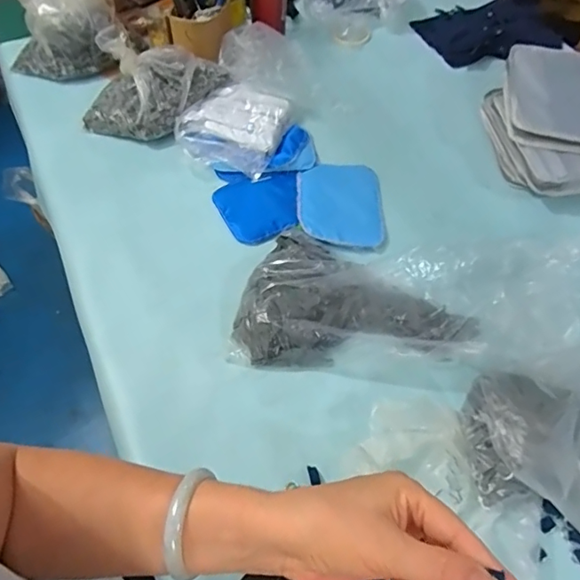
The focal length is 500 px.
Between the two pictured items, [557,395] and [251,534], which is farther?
[557,395]

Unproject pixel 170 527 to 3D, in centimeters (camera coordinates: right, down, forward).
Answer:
(-7.4, 14.6, 30.9)

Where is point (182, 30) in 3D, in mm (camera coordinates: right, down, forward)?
(-216, -521, 979)

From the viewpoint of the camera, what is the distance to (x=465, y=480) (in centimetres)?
60.9

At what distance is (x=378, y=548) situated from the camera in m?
0.273

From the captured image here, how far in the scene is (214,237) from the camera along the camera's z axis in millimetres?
816

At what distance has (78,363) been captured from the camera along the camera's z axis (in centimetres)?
150.4

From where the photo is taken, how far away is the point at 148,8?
992mm

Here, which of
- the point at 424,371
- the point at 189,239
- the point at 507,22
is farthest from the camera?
the point at 507,22

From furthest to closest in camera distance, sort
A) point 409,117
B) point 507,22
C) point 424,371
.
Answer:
point 507,22
point 409,117
point 424,371

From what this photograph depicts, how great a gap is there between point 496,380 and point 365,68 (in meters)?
0.739

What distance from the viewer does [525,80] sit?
0.890 m

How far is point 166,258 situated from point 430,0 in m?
0.943

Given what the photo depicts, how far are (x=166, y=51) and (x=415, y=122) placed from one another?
505 millimetres

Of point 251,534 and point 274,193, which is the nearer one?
point 251,534

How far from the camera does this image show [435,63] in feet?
3.539

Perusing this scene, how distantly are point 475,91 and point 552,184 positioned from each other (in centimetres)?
31.9

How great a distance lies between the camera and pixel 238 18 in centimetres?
114.0

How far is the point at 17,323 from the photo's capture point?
1.499 meters

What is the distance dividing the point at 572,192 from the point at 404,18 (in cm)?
60.2

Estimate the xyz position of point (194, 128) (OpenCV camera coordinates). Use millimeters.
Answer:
(-176, -299, 906)

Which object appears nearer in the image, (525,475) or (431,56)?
(525,475)

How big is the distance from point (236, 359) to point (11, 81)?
810 mm
